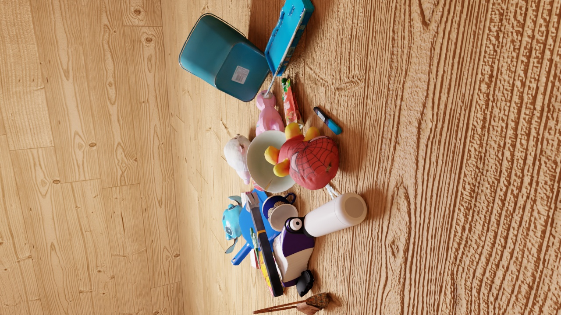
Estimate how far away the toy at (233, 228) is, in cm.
156.8
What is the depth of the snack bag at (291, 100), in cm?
106.3
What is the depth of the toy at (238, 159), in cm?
139.2
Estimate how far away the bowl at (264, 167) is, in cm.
112.0
